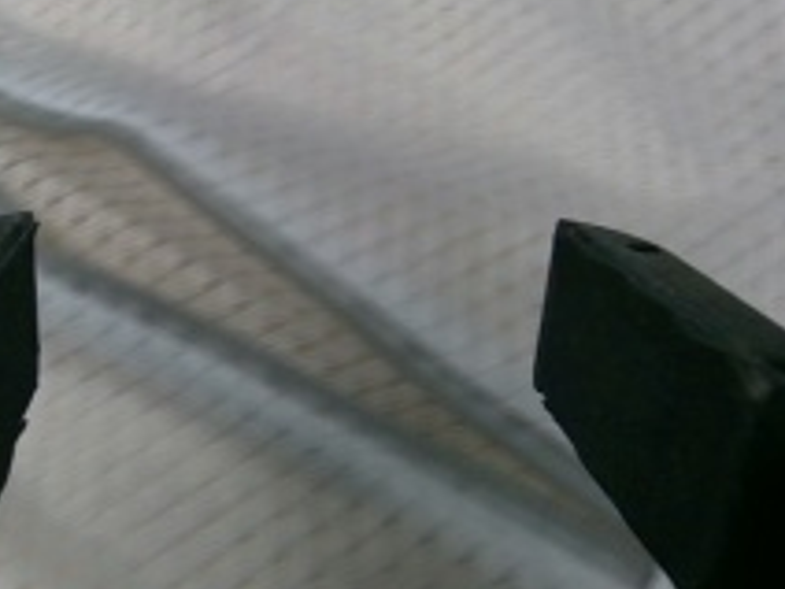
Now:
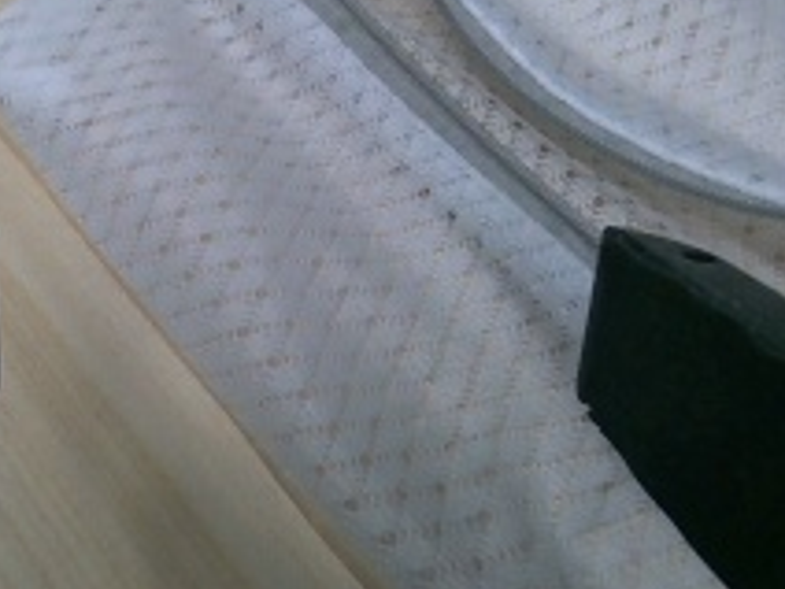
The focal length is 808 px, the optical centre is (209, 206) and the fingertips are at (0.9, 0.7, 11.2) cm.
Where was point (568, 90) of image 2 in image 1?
out of view
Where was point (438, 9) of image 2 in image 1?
out of view
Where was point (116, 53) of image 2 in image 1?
out of view
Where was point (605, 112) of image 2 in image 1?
out of view
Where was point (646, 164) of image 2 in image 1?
[2, 108]
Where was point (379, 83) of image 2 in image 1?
out of view
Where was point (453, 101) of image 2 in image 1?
out of view
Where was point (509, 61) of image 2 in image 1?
out of view
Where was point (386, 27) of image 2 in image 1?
out of view
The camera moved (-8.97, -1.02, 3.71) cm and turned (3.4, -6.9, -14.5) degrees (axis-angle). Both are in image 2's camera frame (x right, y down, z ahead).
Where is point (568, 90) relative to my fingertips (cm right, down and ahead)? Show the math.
In image 1: out of view, so can't triangulate
Depth by eye: about 15.0 cm
Right of the camera = (x - centre x) * depth / focal length = (568 - 209) * 15.0 / 808 = 6.7 cm
Down from the camera = (y - centre y) * depth / focal length = (90 - 206) * 15.0 / 808 = -2.2 cm
Offset = (right, down, depth) - fingertips = (6.7, -2.2, 15.0) - (0.9, 0.7, 11.2) = (5.8, -2.9, 3.8) cm
Would the fingertips close on that exact spot? no
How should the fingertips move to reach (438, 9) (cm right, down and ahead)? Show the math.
In image 1: out of view, so can't triangulate
Depth by eye: about 15.8 cm
Right of the camera = (x - centre x) * depth / focal length = (438 - 209) * 15.8 / 808 = 4.5 cm
Down from the camera = (y - centre y) * depth / focal length = (9 - 206) * 15.8 / 808 = -3.9 cm
Offset = (right, down, depth) - fingertips = (4.5, -3.9, 15.8) - (0.9, 0.7, 11.2) = (3.6, -4.6, 4.6) cm
Would the fingertips close on that exact spot? no
